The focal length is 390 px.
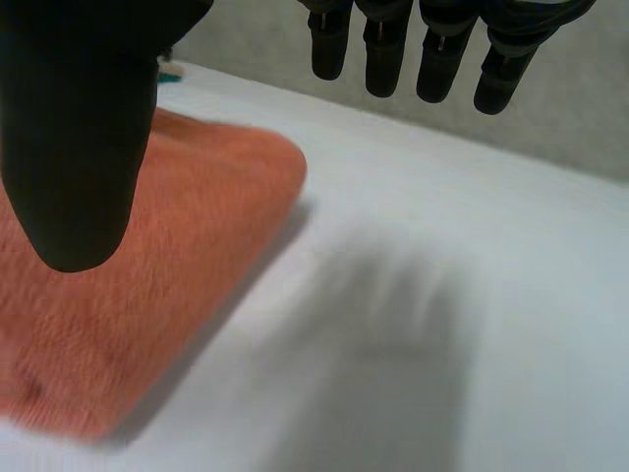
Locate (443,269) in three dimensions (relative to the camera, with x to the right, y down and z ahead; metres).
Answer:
(0.090, 0.025, 0.262)

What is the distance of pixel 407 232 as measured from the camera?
30.1cm

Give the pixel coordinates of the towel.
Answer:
(118, 306)

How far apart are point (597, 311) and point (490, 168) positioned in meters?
0.280

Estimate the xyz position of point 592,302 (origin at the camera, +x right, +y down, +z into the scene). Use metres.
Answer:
(0.186, 0.046, 0.254)

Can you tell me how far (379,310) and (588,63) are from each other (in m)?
0.507

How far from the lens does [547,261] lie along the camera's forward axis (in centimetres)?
29.4

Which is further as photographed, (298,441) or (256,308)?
(256,308)

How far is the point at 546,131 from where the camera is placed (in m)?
0.555

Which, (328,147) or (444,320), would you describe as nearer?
(444,320)

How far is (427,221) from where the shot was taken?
0.321 m

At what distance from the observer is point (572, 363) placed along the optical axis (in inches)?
7.97

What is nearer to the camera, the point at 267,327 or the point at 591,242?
the point at 267,327

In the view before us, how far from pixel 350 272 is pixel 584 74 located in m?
0.490

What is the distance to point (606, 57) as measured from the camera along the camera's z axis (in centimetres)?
49.2

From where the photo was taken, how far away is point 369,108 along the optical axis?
676 millimetres

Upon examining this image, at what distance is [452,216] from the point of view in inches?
13.25

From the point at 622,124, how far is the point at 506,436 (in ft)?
1.747
